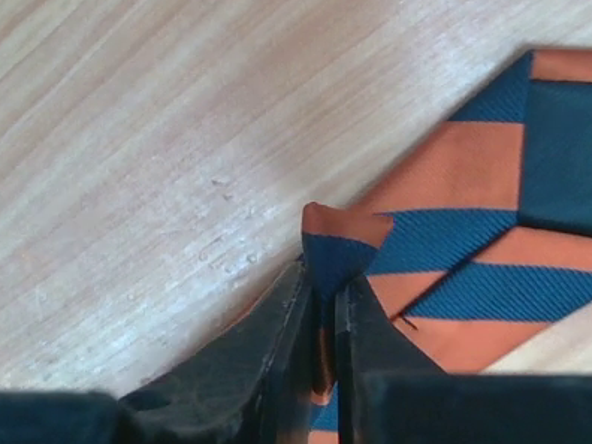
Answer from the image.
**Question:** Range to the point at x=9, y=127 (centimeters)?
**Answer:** Roughly 16.7 cm from the viewpoint.

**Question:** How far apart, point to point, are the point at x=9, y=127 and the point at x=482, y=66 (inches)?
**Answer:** Looks like 4.7 in.

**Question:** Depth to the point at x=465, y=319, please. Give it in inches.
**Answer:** Estimated at 6.8 in.

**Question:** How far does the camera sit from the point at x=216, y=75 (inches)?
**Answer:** It's about 6.2 in away.

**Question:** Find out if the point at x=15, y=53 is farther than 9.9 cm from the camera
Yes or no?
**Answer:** Yes

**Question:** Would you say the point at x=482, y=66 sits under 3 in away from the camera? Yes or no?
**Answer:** No

